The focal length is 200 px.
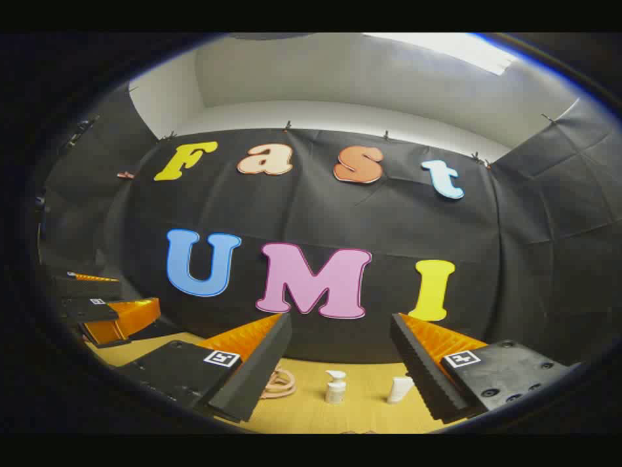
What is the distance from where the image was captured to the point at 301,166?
732mm

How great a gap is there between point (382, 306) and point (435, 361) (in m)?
0.614

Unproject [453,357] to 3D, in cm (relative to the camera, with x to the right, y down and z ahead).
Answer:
(6.0, 6.1, 5.1)

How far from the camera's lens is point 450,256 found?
614 mm

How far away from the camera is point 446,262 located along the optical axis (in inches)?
24.03

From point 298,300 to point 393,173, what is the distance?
2.114ft

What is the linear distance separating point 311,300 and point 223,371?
59.4 cm

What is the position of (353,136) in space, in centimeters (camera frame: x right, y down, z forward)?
(17.5, -51.6, 79.3)

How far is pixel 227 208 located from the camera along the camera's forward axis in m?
0.717

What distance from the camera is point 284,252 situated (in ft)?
2.136

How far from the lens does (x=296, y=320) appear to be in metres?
0.614

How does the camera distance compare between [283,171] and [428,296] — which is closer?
[428,296]

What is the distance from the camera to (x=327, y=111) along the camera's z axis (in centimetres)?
99.9

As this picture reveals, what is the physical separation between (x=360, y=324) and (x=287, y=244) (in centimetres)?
39.9

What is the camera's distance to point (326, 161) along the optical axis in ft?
2.488
